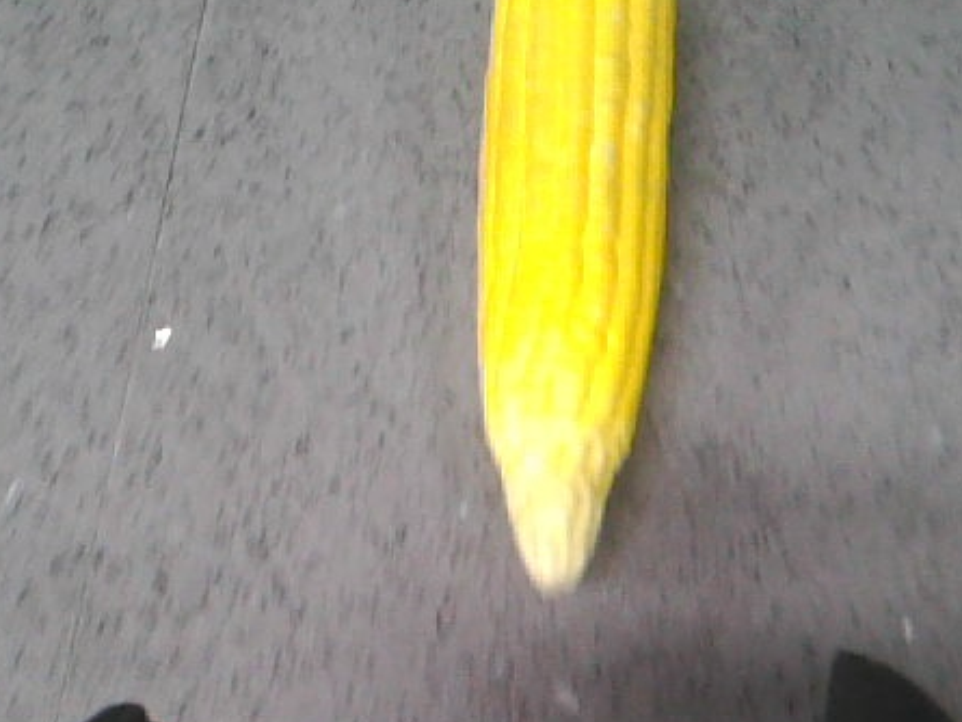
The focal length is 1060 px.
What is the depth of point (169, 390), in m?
0.290
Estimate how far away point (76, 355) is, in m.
0.293
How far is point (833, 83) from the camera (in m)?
0.323
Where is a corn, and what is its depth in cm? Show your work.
Position in the image: (580, 74)
Edge pixels: (479, 285), (658, 294)
Size in pixels = √((658 - 479)² + (294 - 285)²) = 179 px
Physical size ≈ 4.5 cm
Depth = focal length · physical size / size in pixels = 1060 · 4.5 / 179 = 26.6 cm
